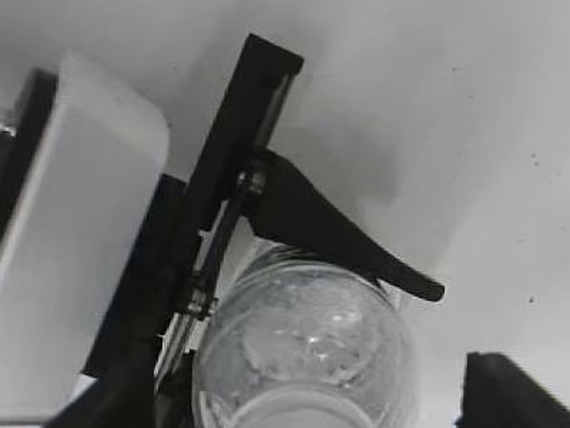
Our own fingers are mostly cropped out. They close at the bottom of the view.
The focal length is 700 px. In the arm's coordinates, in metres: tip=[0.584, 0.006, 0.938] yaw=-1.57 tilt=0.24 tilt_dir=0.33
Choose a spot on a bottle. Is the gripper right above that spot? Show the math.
Bottle: pixel (331, 320)
Where the gripper would land: (310, 409)
Offset right in the picture ≈ 0.002 m
Offset up in the picture ≈ 0.000 m
Picture right, in the arm's axes = (cos(yaw), sin(yaw)) = (cos(-1.57), sin(-1.57)) = (0.001, -1.000)
Picture up, in the arm's axes = (-sin(yaw), cos(yaw)) = (1.000, 0.001)
Move = offset right × picture right + offset up × picture up = 0.002 × (0.001, -1.000) + 0.000 × (1.000, 0.001) = (0.000, -0.002) m
New position = tip + move = (0.584, 0.006) + (0.000, -0.002) = (0.584, 0.004) m
Distance to move = √(0.000² + (-0.002)²) = 0.002 m
Lined up (within 0.02 m)? 0.002 < 0.02, so yes
